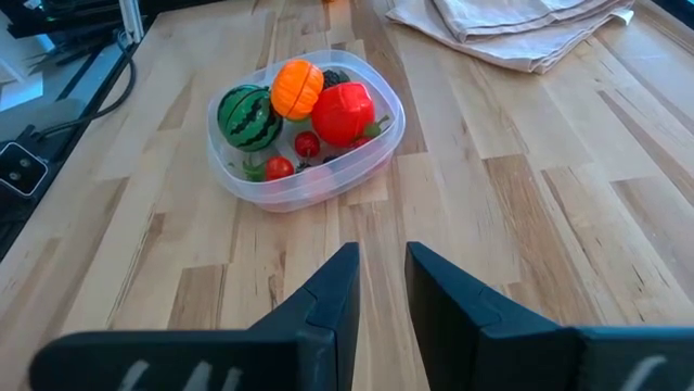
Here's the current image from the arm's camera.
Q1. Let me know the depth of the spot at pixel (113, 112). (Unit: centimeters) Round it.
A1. 44 centimeters.

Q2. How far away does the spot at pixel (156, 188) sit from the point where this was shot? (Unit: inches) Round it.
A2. 13 inches.

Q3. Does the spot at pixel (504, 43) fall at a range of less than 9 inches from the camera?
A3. No.

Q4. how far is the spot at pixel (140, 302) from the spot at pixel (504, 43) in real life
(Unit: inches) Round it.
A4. 18 inches.

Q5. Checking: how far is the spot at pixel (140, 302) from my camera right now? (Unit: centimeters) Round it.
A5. 26 centimeters.

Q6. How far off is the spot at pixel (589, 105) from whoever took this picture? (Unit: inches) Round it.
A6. 13 inches.

